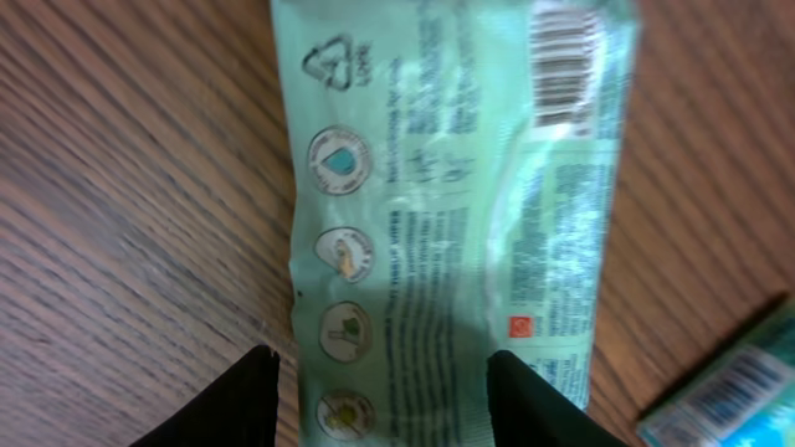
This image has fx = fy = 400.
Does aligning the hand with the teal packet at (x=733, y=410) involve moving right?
Yes.
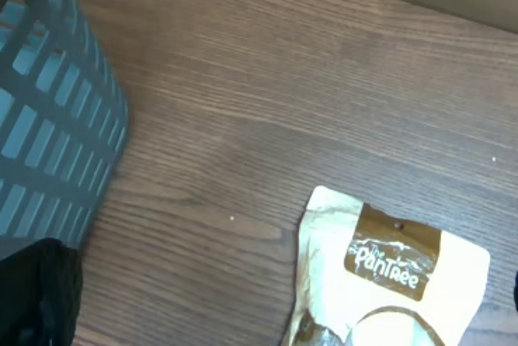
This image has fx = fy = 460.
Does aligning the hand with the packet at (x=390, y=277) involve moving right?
Yes.
